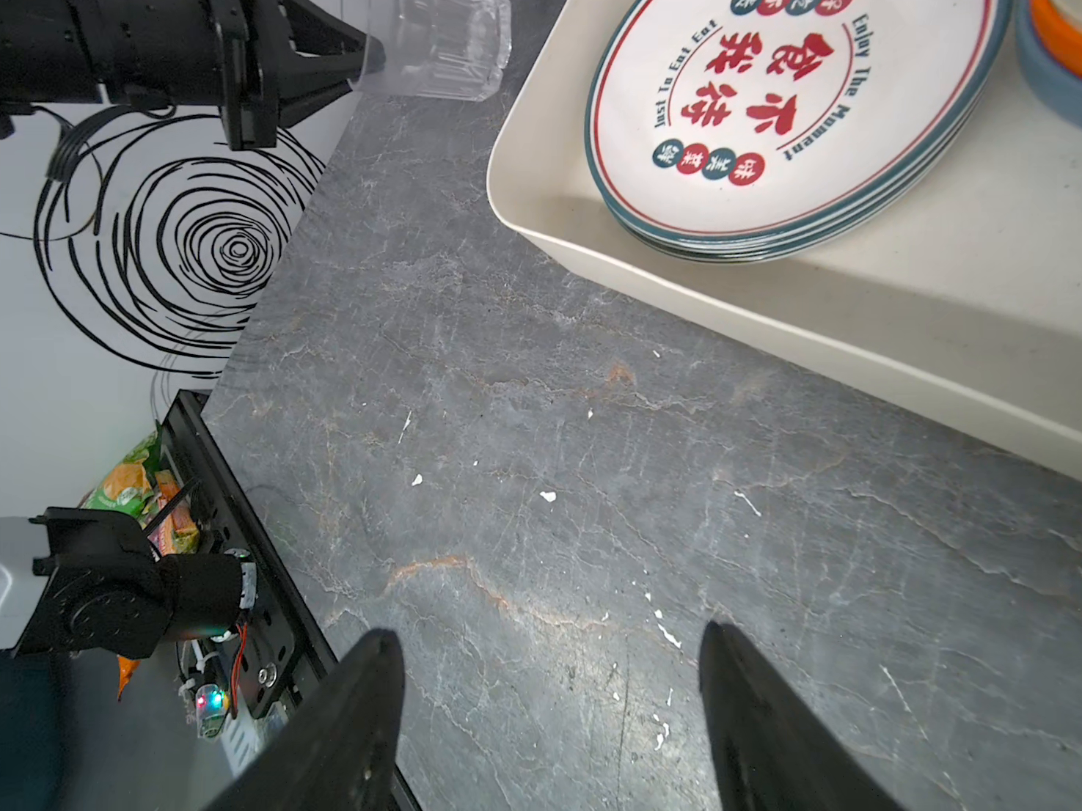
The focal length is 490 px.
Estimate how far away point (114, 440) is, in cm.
60.2
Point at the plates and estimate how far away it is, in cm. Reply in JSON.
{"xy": [797, 83], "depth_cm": 25.7}
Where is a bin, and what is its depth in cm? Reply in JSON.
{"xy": [1042, 258], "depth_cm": 20.3}
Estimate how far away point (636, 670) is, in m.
0.251
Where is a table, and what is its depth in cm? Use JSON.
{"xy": [546, 427], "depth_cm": 31.9}
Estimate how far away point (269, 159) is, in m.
0.606
